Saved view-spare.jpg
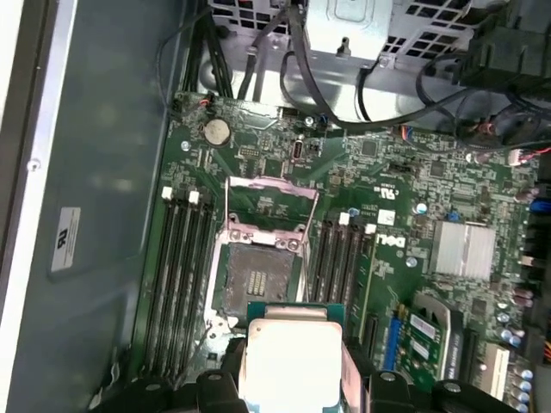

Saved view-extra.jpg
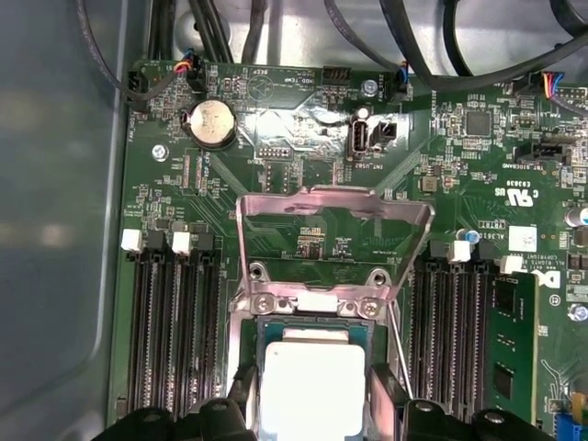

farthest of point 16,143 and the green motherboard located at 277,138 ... green motherboard located at 277,138
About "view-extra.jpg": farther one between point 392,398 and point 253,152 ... point 253,152
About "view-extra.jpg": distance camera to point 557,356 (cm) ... 16.5
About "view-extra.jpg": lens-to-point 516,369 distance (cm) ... 14.0
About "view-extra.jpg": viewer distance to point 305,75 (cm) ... 16.9
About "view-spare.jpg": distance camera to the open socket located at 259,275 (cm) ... 27.0
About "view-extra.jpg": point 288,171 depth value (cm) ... 16.7
